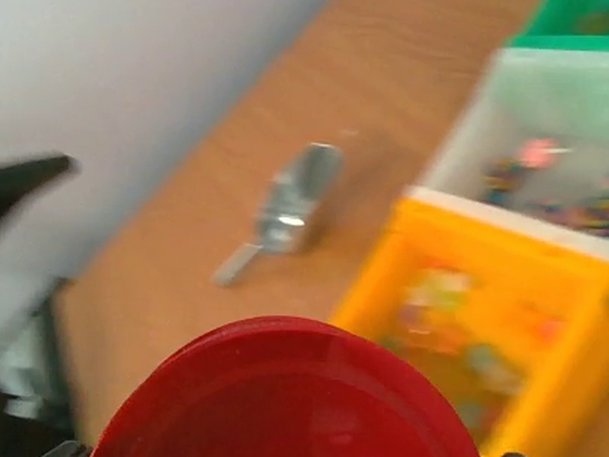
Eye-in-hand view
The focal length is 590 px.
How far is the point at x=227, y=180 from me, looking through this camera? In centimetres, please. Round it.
68 cm.

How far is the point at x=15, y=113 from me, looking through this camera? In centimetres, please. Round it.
71 cm.

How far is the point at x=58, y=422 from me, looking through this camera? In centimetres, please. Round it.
63 cm.

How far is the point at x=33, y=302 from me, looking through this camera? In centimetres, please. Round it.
84 cm.

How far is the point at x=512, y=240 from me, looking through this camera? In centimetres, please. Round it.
31 cm.

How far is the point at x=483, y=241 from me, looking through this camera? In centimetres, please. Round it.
33 cm.

